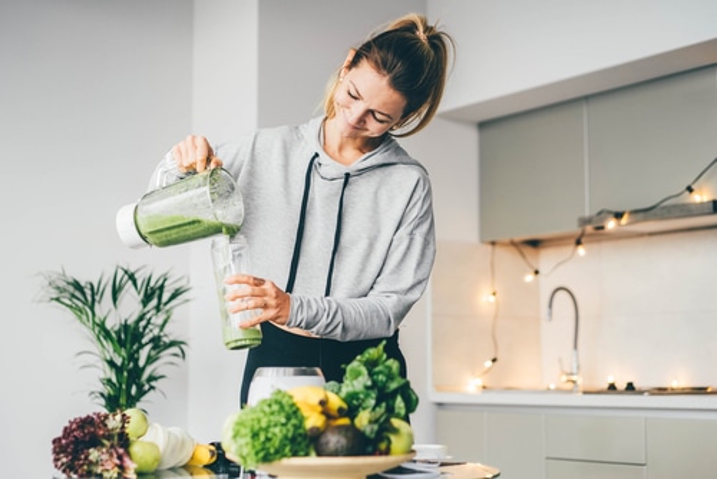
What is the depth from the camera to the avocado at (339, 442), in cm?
132.6
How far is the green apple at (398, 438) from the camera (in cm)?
139.6
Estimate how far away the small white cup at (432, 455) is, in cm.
173.0
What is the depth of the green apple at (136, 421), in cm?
158.5
